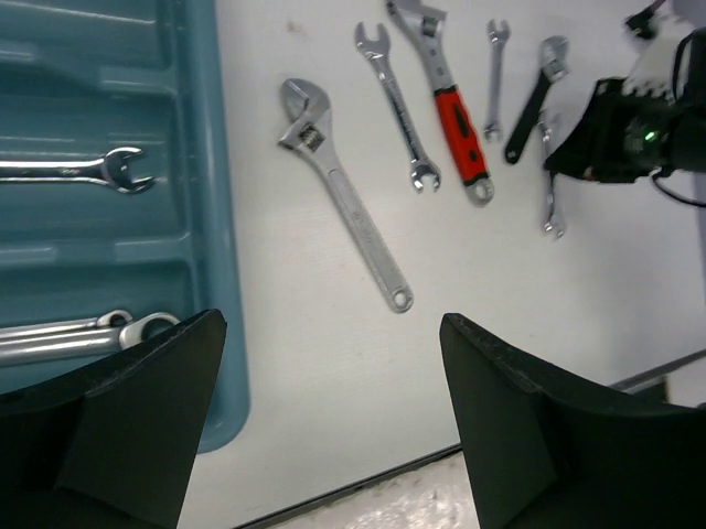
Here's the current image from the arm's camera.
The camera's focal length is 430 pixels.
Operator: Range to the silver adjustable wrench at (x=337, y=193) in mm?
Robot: 405
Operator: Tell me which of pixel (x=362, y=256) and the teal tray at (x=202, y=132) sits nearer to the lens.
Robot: teal tray at (x=202, y=132)
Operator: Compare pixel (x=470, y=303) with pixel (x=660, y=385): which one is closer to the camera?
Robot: pixel (x=470, y=303)
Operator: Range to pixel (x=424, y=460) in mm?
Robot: 443
